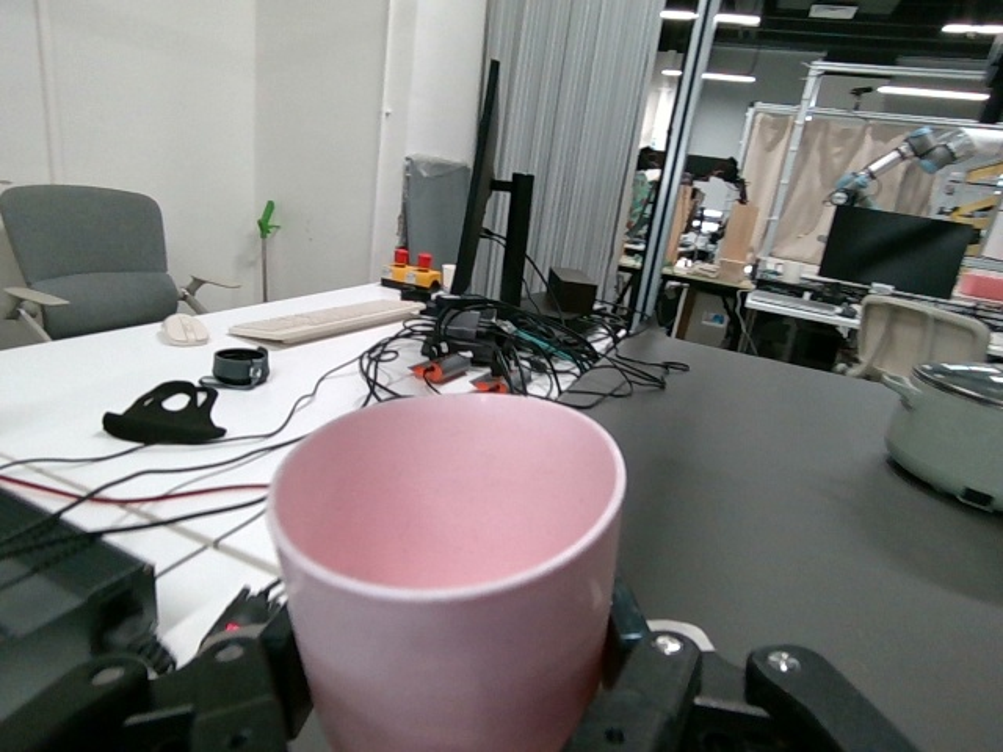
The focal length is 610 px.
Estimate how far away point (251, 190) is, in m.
2.537
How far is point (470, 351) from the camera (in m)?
1.041
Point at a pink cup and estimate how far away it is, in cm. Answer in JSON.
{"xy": [447, 525], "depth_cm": 15.0}
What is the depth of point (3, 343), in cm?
176.1
